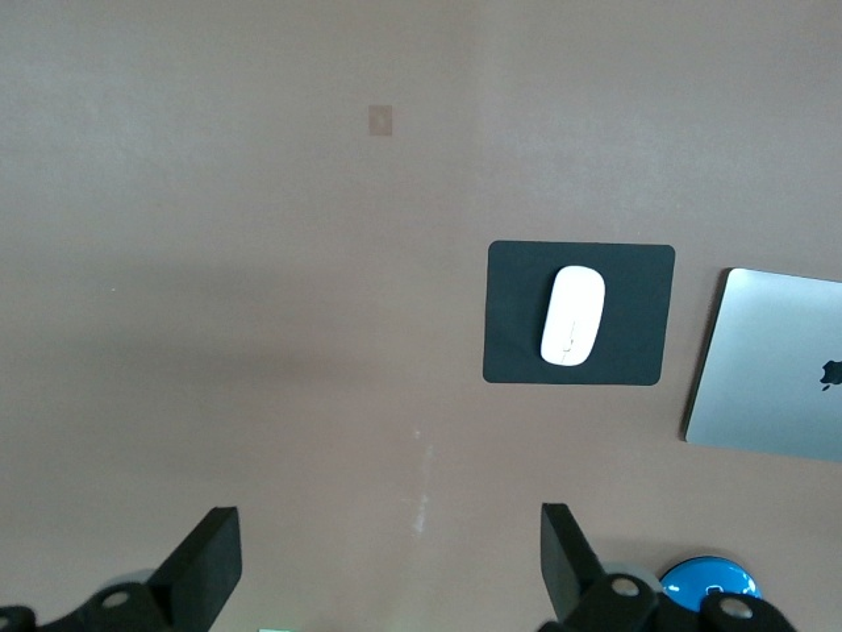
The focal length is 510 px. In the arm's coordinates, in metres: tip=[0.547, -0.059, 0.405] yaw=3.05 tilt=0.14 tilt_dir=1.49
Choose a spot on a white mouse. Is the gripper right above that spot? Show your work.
White mouse: at (576, 299)
Going straight down, the gripper lands at: (414, 292)
Gap right in the image ≈ 0.175 m
Gap up in the image ≈ -0.008 m
Image right, in the arm's axes = (cos(yaw), sin(yaw)) = (cos(3.05), sin(3.05)) = (-0.996, 0.091)
Image up, in the arm's axes = (-sin(yaw), cos(yaw)) = (-0.091, -0.996)
Move = gap right × image right + gap up × image up = 0.175 × (-0.996, 0.091) + (-0.008) × (-0.091, -0.996) = (-0.174, 0.024) m
New position = tip + move = (0.547, -0.059) + (-0.174, 0.024) = (0.373, -0.035) m
Length of the move = √((-0.174)² + 0.024²) = 0.176 m
Lined up (within 0.02 m)? 0.176 ≥ 0.02, so no
